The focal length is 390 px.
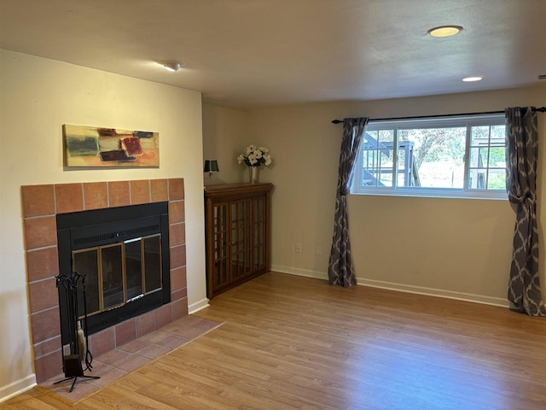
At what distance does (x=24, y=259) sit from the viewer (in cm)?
250

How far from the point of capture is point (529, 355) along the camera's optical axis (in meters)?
2.96

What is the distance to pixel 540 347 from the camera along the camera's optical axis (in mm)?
3096

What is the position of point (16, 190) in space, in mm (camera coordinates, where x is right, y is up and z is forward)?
(-1603, 88, 2438)

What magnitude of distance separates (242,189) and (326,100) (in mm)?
1395

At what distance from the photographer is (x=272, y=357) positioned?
2.96 meters

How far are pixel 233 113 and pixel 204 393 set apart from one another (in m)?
3.51

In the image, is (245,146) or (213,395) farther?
(245,146)

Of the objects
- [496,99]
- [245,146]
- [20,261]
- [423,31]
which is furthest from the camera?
[245,146]

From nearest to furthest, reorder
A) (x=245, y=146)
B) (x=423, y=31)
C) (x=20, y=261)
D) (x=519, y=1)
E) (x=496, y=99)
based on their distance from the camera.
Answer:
(x=519, y=1) → (x=423, y=31) → (x=20, y=261) → (x=496, y=99) → (x=245, y=146)

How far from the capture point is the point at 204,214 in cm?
402

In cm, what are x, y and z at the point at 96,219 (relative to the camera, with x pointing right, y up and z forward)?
(-132, -11, 292)

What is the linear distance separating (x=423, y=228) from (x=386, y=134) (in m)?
1.14

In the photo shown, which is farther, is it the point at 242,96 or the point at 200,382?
the point at 242,96

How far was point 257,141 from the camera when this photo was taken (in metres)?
5.27

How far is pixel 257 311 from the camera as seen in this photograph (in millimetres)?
3879

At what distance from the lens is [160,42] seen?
2213 mm

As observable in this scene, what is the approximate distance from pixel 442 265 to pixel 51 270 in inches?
146

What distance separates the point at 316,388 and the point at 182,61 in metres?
2.35

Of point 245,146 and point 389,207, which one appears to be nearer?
point 389,207

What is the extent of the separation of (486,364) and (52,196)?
3286 mm

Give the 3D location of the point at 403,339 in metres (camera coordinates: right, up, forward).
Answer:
(1.09, -1.12, 3.26)

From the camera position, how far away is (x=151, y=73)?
3.01m
